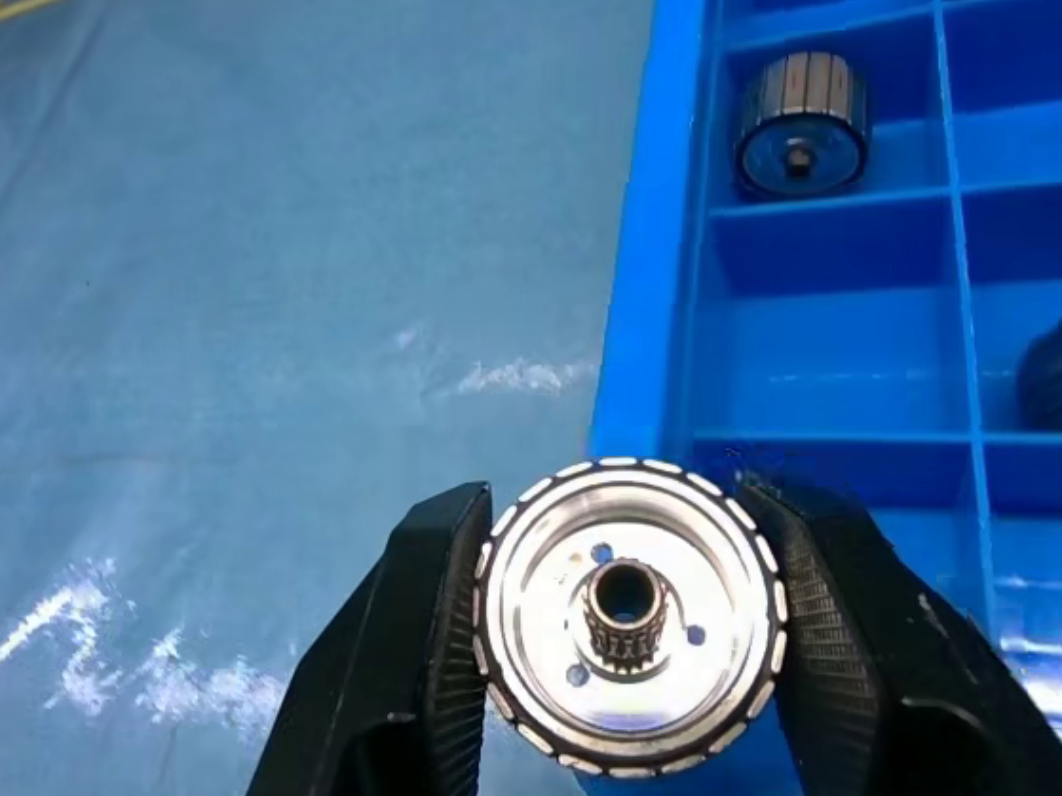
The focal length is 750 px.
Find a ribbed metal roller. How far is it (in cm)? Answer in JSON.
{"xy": [804, 114], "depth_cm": 18.0}
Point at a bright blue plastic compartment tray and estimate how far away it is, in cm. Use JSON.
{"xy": [834, 339], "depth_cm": 18.2}
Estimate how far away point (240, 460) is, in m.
0.24
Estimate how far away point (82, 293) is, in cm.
31.8
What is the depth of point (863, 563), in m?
0.08
